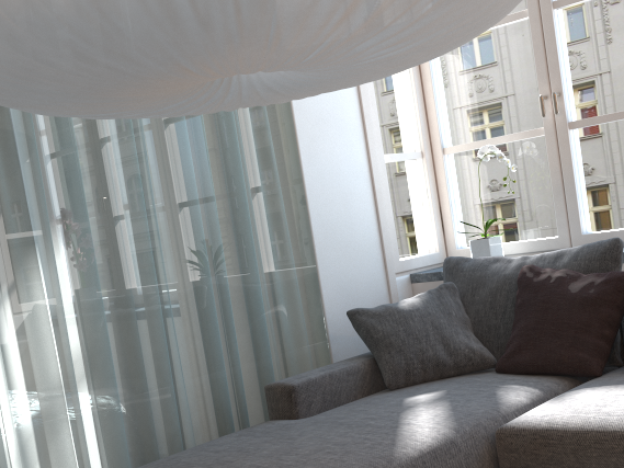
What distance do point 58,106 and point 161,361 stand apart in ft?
4.71

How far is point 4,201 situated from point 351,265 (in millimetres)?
1665

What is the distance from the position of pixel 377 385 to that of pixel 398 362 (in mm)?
172

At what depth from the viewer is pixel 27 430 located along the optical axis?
310 centimetres

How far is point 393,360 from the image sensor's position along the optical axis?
12.1 ft

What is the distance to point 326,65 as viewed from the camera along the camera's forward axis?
7.12 ft

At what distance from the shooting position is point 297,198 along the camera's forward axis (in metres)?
4.12

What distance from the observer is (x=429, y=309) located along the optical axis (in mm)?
3862

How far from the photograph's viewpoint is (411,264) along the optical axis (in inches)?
182

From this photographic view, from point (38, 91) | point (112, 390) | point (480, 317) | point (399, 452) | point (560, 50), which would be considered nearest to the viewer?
point (38, 91)

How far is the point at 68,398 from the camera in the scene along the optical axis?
3220mm

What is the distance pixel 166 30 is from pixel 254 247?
7.05 ft

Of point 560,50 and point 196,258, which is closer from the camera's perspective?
point 196,258

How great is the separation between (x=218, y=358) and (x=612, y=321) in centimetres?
147

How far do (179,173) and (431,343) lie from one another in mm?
1161

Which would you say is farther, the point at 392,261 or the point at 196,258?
the point at 392,261

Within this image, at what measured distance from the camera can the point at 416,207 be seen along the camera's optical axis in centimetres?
4100

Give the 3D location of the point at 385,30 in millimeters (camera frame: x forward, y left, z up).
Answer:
(2018, -151, 415)

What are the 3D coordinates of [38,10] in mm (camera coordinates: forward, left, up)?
(1761, 479, 391)

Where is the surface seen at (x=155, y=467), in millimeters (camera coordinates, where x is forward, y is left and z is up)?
(3005, 491, -731)

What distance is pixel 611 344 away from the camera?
3411 mm

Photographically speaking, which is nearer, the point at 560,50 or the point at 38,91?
the point at 38,91

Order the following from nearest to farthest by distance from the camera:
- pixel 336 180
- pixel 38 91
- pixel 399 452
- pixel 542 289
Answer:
pixel 38 91
pixel 399 452
pixel 542 289
pixel 336 180
